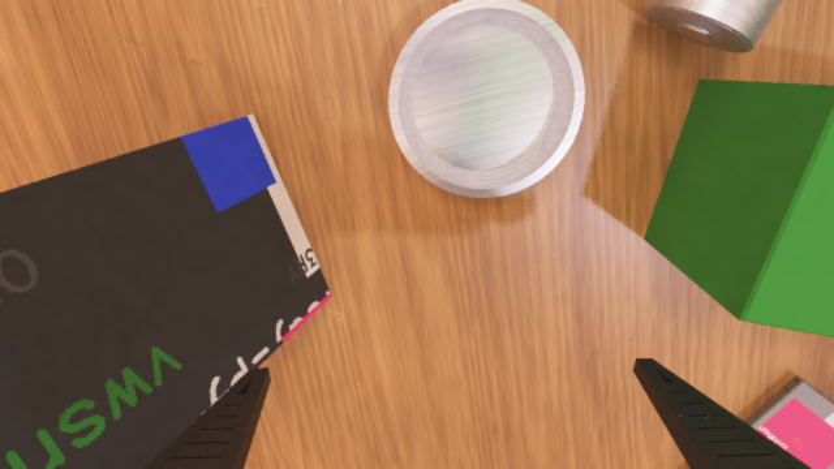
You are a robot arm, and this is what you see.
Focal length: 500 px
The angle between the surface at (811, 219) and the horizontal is 0°.
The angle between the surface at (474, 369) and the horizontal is 0°.
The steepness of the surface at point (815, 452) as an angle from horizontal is 19°.
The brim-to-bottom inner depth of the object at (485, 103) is 12 millimeters.
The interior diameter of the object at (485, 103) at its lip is 57 millimeters.
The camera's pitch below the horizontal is 71°.
